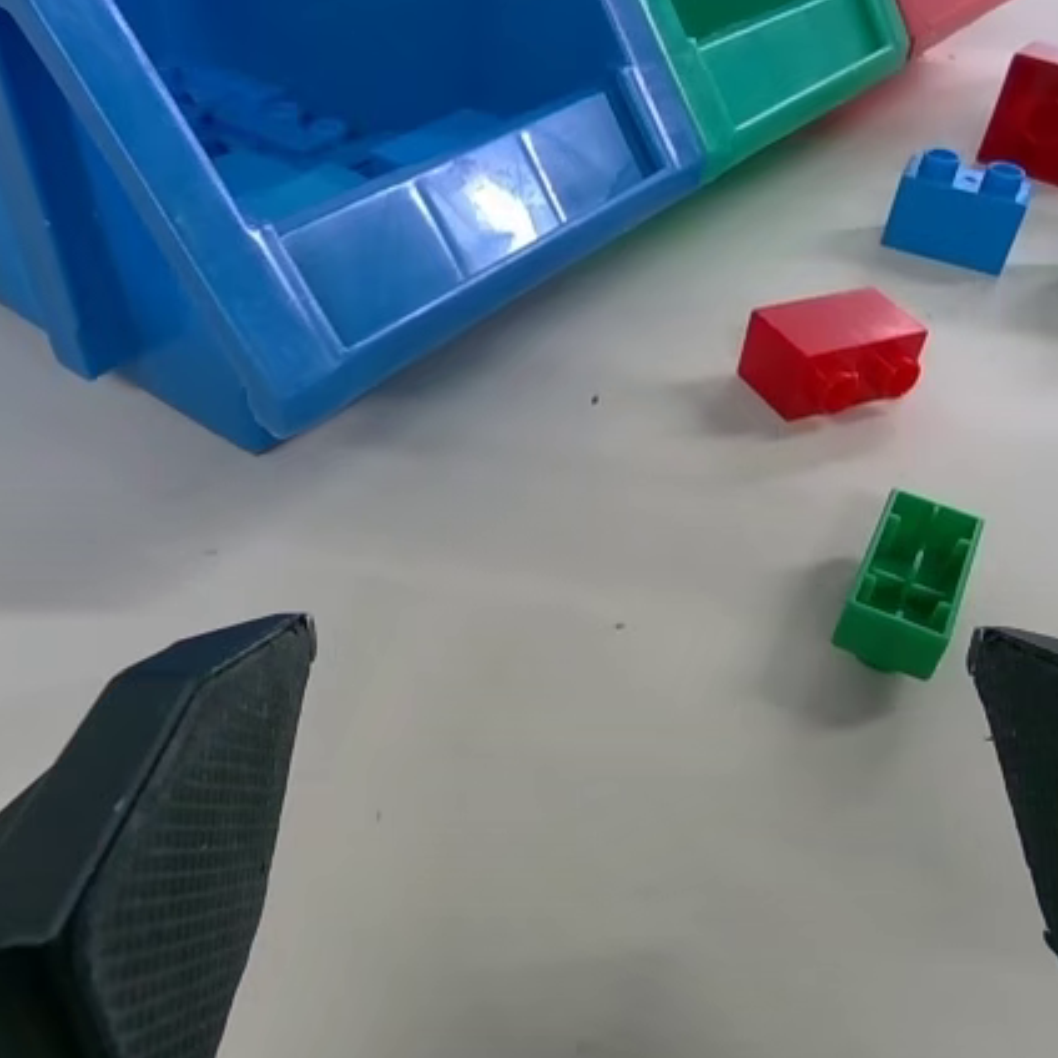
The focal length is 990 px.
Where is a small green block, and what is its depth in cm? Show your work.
Location: (912, 577)
Endpoints: (858, 568), (962, 604)
Span in the image = sqrt((962 - 858)^2 + (604 - 568)^2) = 110 px
Physical span: about 1.7 cm
Depth = focal length * physical span / span in the image = 990 * 1.7 / 110 = 15.3 cm
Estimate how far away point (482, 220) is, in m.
0.18
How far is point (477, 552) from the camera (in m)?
0.17
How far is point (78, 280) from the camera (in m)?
0.17
